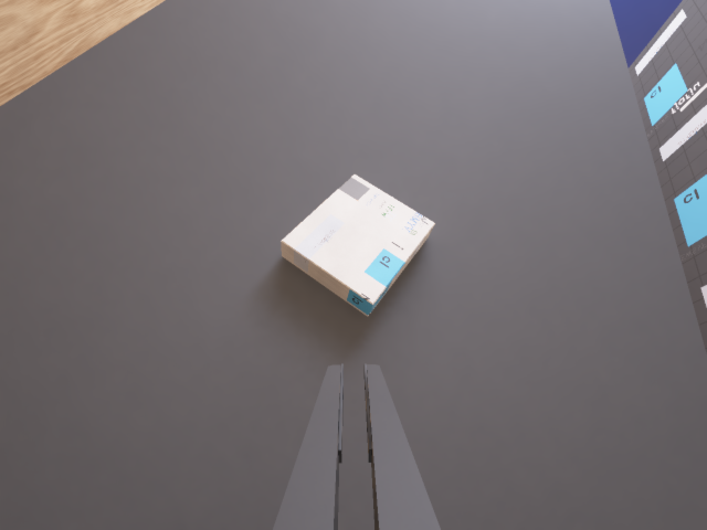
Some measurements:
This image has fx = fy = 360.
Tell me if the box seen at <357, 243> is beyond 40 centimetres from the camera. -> No
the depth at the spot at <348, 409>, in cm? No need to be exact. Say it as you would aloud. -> Twenty-four centimetres
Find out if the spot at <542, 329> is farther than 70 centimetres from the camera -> No
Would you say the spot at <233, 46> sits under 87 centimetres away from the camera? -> Yes
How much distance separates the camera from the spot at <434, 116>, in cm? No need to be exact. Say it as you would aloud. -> Forty-three centimetres
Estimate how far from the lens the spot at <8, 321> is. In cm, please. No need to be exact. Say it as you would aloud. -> Twenty-three centimetres
